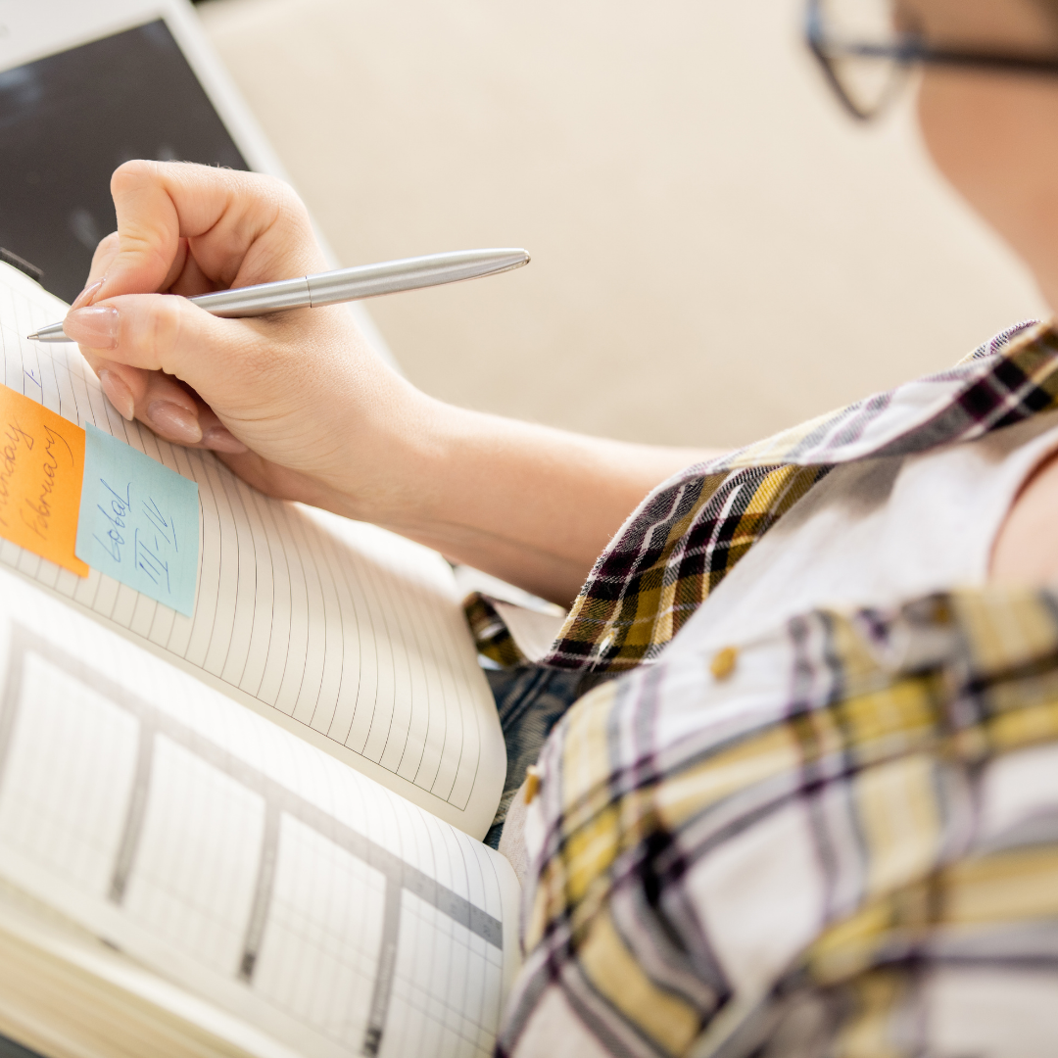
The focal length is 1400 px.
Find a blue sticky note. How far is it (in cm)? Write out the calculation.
Pixel: (137, 520)
Endpoints: (87, 425), (188, 616)
Apparent size = √((188 − 87)² + (616 − 425)²) = 216 px
True size ≈ 5.7 cm
Distance from the camera = focal length × true size ÷ apparent size = 1400 × 5.7 ÷ 216 = 36.9 cm
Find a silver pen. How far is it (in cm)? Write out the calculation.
Pixel: (349, 283)
Endpoints: (31, 334), (527, 254)
Apparent size = √((527 − 31)² + (334 − 254)²) = 502 px
True size ≈ 14.3 cm
Distance from the camera = focal length × true size ÷ apparent size = 1400 × 14.3 ÷ 502 = 39.9 cm
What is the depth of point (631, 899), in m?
0.322
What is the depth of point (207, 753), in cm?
33.2
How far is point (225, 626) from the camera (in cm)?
36.6
